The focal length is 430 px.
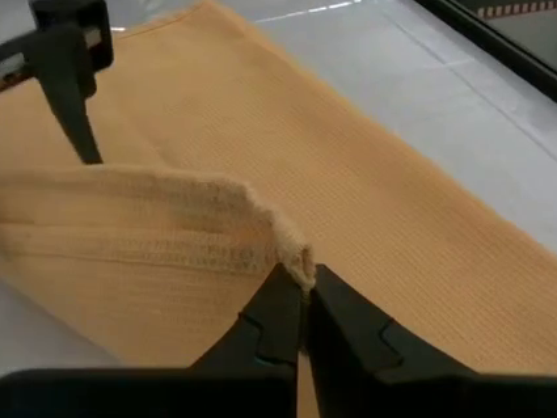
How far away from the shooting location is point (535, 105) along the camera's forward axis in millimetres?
418

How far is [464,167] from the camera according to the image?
35.2cm

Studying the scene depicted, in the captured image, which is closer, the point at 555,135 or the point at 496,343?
the point at 496,343

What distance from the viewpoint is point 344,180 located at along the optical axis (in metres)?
0.332

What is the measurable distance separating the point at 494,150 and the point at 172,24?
363mm

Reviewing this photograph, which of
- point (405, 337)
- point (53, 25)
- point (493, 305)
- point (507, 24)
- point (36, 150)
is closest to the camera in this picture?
point (405, 337)

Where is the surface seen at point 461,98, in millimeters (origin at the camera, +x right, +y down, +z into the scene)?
(178, -107, 417)

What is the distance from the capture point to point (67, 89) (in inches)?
8.48

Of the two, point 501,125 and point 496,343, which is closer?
point 496,343

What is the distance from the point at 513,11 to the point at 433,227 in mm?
2723

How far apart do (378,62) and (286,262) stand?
40.2cm

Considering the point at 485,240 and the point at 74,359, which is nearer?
the point at 74,359

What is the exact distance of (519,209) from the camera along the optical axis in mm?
325

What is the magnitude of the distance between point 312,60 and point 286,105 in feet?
0.285

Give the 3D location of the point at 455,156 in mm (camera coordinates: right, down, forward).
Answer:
(148, -44, 360)

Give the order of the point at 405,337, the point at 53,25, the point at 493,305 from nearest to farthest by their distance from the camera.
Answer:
the point at 405,337
the point at 53,25
the point at 493,305

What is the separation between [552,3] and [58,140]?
306.4 cm

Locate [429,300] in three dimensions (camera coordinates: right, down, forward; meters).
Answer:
(0.093, 0.057, 0.267)

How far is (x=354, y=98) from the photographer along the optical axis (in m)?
0.406

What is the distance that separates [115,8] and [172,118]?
0.230m

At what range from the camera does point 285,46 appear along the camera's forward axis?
46.1 centimetres

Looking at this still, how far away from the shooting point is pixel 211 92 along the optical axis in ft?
1.302

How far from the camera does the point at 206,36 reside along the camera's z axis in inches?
18.33
